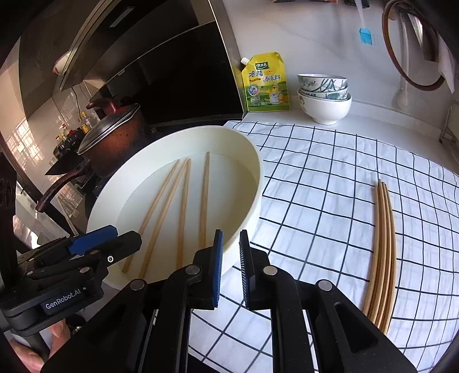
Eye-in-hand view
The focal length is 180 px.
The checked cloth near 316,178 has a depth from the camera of 26.1 centimetres.
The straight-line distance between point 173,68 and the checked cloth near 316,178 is 49.1 centimetres.
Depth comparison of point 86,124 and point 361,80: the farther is point 86,124.
